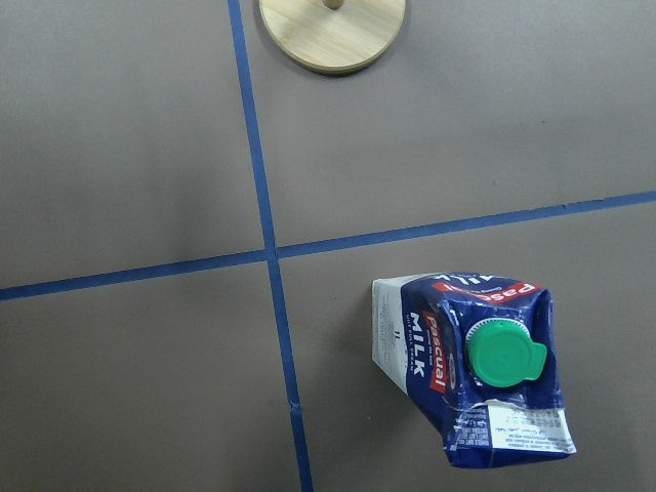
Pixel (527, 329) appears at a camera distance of 23.2 cm.
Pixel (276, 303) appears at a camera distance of 40.5 cm.
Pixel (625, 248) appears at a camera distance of 42.5 cm.
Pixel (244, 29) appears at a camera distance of 40.8 cm.
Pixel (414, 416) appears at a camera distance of 41.1 cm.
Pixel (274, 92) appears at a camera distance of 40.8 cm.
